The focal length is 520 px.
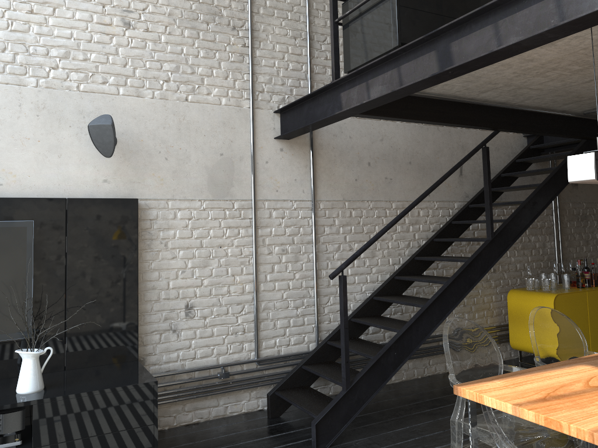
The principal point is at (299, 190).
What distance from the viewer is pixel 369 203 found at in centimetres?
491

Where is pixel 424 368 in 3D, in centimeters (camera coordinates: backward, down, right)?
(-506, 175, 123)

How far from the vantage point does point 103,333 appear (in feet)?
11.9

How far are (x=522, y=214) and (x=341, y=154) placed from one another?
1692 millimetres

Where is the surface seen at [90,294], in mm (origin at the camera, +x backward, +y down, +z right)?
(-3604, 729, -1456)

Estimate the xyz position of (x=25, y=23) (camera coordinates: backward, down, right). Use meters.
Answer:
(-3.64, -1.18, -1.93)

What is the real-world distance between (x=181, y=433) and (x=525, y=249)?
418cm

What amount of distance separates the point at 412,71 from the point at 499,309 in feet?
11.8

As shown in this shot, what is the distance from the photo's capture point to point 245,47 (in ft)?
14.6

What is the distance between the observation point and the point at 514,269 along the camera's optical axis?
577 cm

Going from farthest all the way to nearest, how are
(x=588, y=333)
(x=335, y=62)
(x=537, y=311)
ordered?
(x=588, y=333)
(x=335, y=62)
(x=537, y=311)

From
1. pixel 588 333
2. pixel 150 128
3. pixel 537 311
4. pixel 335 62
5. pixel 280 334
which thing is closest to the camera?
pixel 537 311

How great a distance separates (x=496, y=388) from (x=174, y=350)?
248 cm

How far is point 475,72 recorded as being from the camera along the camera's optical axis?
3.44m

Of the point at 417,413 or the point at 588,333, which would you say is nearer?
the point at 417,413

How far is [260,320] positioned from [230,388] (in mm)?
571

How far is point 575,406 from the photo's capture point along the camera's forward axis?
2.02 metres

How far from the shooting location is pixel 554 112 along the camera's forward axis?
4.59m

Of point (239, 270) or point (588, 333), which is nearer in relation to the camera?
point (239, 270)

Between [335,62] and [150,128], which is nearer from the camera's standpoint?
[335,62]

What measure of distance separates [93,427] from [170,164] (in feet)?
6.24

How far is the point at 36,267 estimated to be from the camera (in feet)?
11.4

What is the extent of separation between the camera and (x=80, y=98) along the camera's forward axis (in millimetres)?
3768
